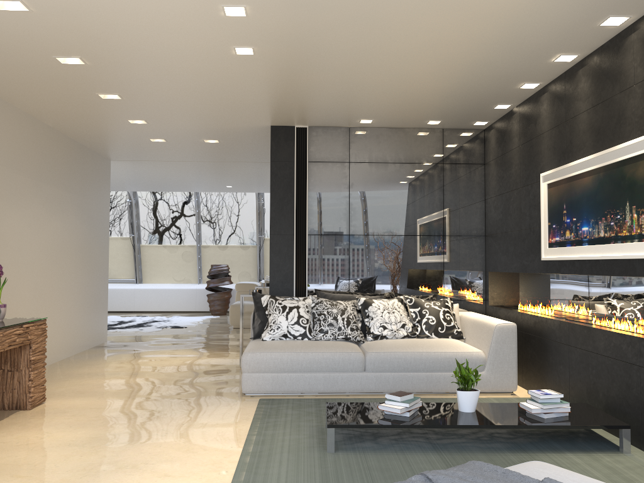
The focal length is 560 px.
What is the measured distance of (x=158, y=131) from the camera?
6998mm

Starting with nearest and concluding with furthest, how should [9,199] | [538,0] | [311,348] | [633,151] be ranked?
[538,0] < [633,151] < [311,348] < [9,199]

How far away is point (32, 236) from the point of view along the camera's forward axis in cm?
633

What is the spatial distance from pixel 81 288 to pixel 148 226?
660 centimetres

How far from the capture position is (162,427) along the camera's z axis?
4.20m

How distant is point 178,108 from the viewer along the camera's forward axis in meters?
5.98

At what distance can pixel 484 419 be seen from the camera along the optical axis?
3780 mm

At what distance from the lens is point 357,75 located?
16.2ft

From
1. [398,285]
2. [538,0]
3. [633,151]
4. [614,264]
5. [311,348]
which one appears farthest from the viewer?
[398,285]

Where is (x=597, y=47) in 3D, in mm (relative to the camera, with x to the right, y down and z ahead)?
(2102, -1482, 4261)

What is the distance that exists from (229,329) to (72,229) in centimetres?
398

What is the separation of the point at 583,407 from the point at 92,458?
3.43 m

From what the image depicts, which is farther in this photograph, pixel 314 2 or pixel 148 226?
pixel 148 226

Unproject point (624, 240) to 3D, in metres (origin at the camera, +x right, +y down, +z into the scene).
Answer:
(2.11, -0.01, 3.90)

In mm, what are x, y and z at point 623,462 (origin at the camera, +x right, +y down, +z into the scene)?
(1875, 1375, 3469)

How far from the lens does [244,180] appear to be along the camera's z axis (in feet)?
36.2

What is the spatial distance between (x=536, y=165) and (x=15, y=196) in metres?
5.36

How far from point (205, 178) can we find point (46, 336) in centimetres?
621

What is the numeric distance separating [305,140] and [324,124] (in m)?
0.30

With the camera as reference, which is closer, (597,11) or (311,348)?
(597,11)

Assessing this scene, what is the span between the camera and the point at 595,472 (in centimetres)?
330

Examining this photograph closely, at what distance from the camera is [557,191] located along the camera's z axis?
4892 mm

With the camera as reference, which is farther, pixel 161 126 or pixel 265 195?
pixel 265 195
